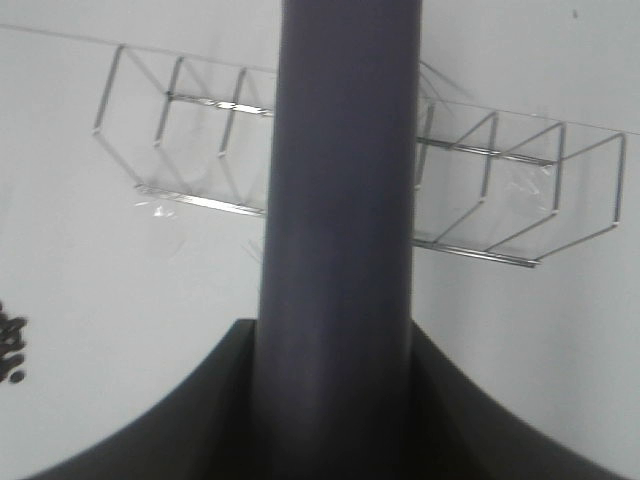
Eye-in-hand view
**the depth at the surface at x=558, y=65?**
around 16.1 inches

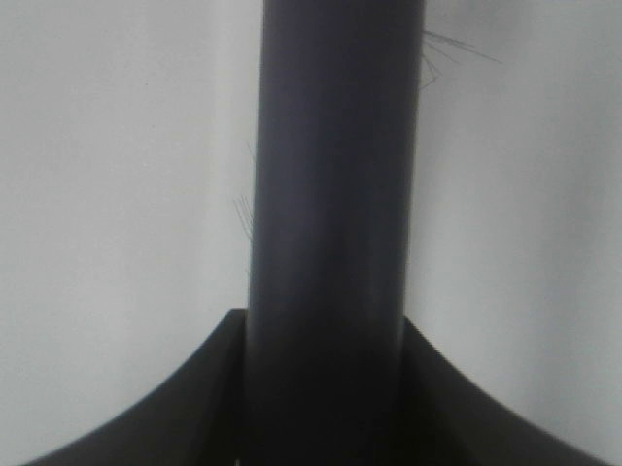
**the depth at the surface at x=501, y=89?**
around 9.0 inches

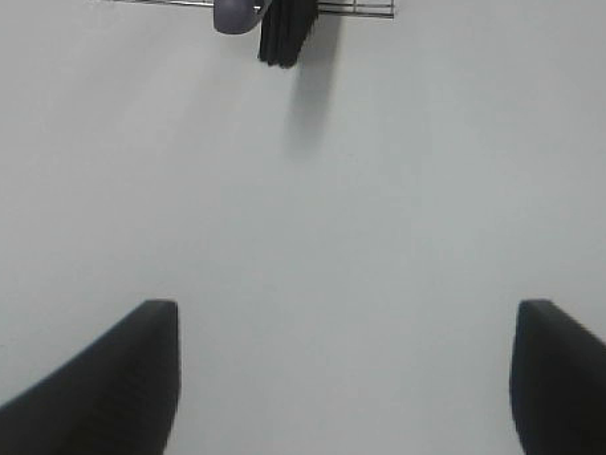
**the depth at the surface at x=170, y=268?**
around 17.4 inches

